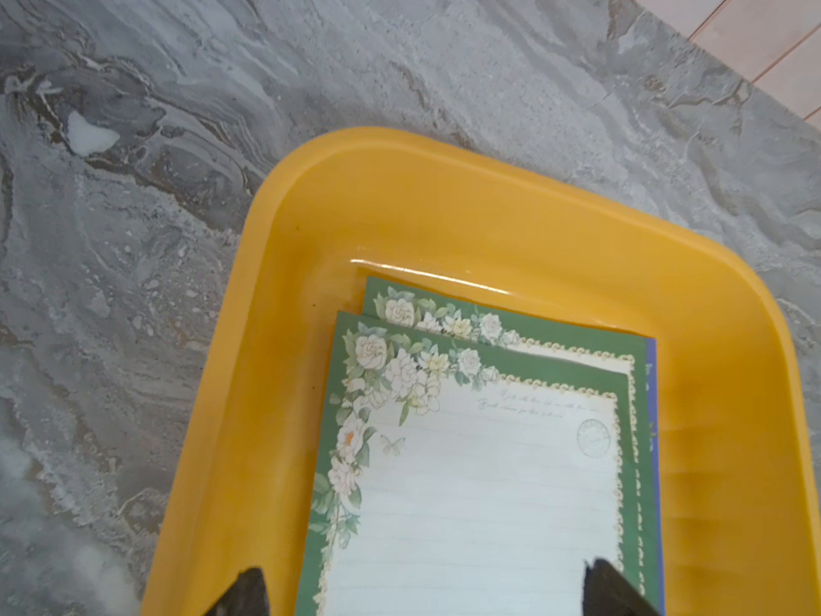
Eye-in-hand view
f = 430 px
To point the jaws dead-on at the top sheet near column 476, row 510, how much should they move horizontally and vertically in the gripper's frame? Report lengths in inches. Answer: Right 0.9 inches, down 2.7 inches.
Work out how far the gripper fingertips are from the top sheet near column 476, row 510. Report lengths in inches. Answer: 4.3 inches.
